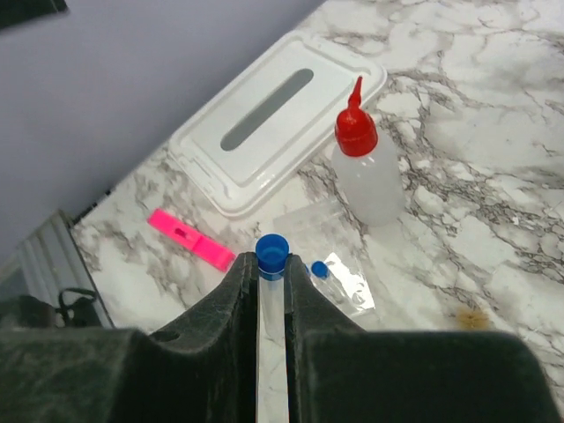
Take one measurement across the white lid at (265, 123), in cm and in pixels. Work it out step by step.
Actual size ≈ 28.6 cm
Endpoints: (197, 185), (348, 51)
Size in the image = sqrt((348 - 197)^2 + (185 - 51)^2) = 202 px
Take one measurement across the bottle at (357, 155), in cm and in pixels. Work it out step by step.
Actual size ≈ 5.6 cm
Endpoints: (332, 164), (393, 143)
Size in the image = sqrt((393 - 332)^2 + (164 - 143)^2) = 65 px
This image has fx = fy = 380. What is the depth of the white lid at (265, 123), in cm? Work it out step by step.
Distance from the camera = focal length * actual size / size in the image = 380 * 28.6 / 202 = 53.8 cm
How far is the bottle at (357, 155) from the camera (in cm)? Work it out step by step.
Distance from the camera = focal length * actual size / size in the image = 380 * 5.6 / 65 = 32.7 cm
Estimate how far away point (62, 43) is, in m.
0.498
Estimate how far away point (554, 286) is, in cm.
32.6
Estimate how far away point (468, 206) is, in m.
0.388
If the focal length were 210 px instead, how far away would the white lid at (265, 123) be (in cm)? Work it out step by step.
Distance from the camera = focal length * actual size / size in the image = 210 * 28.6 / 202 = 29.7 cm
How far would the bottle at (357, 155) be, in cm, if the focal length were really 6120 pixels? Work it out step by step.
Distance from the camera = focal length * actual size / size in the image = 6120 * 5.6 / 65 = 527.3 cm
